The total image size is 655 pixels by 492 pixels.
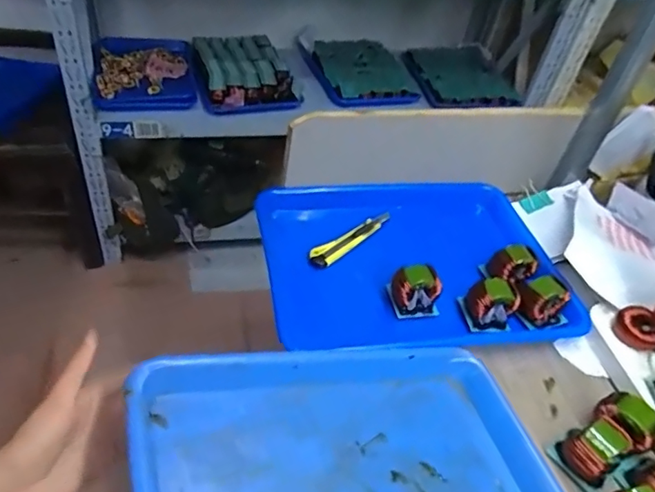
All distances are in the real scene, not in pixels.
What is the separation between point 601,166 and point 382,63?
2.993 ft

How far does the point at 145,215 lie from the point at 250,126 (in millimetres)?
442

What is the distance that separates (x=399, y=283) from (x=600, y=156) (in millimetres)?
389

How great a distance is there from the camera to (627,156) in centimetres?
73.0

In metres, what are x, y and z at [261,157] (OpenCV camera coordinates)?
(-0.207, -0.274, 1.566)

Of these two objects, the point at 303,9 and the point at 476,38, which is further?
the point at 476,38

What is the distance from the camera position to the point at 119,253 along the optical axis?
153.1cm

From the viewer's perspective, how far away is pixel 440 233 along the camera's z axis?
715 millimetres

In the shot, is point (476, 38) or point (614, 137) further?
point (476, 38)

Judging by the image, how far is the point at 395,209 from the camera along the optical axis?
0.692 meters

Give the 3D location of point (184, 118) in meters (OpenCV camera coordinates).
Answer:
(-0.366, -0.325, 1.276)

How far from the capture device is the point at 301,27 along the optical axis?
5.017 ft

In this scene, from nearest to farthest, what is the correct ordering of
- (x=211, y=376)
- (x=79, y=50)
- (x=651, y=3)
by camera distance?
(x=211, y=376) → (x=651, y=3) → (x=79, y=50)

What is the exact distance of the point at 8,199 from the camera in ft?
4.983

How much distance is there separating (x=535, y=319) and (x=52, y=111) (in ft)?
4.041

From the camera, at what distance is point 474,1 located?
1570mm

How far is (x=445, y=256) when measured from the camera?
2.369ft

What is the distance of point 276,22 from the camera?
1459mm

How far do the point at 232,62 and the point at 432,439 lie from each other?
1.215m

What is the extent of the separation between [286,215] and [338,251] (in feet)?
0.313

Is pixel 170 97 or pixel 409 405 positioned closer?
pixel 409 405

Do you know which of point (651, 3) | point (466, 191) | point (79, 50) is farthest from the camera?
point (79, 50)

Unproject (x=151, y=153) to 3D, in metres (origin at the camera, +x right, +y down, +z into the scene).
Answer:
(-0.570, -0.300, 1.607)
